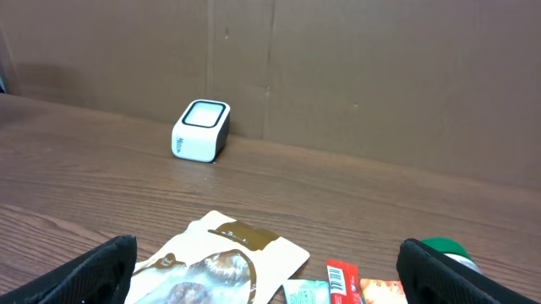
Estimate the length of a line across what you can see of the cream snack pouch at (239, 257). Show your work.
Physical size ≈ 17.7 cm
Opposite edges: (151, 257), (308, 257)
Size in pixels = 308 − 151 = 157 px
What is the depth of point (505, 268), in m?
0.341
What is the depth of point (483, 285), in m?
0.062
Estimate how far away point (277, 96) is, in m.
0.605
